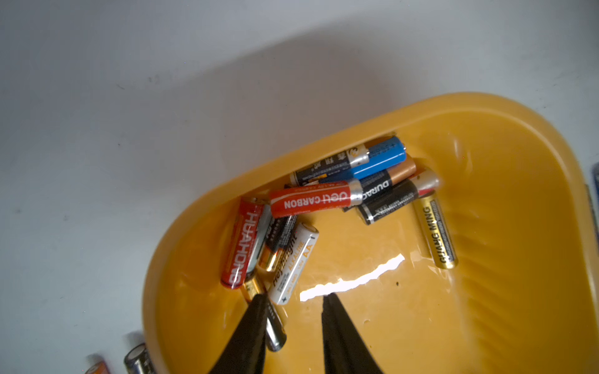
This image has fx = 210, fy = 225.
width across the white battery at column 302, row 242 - 1.4 centimetres
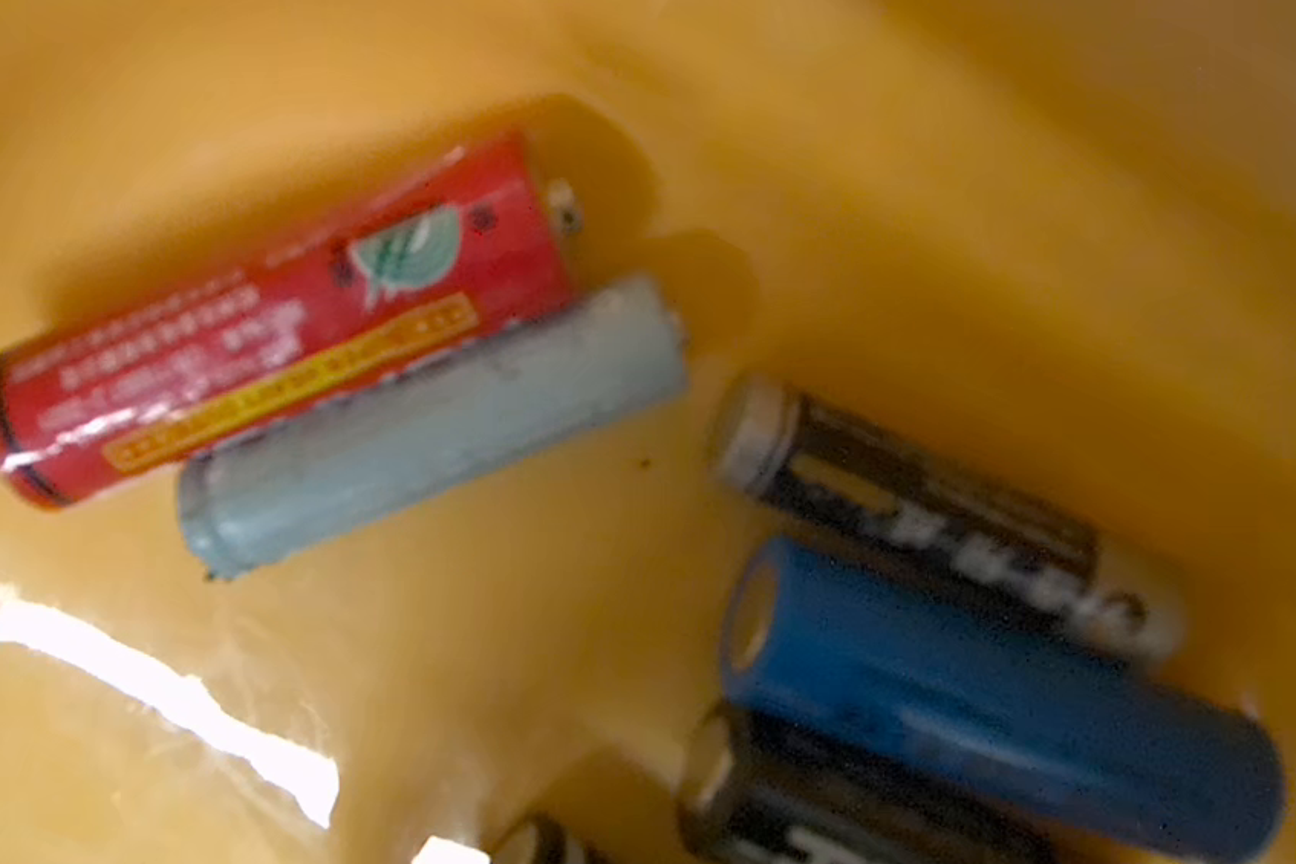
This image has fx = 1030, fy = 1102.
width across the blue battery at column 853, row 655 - 1.4 centimetres
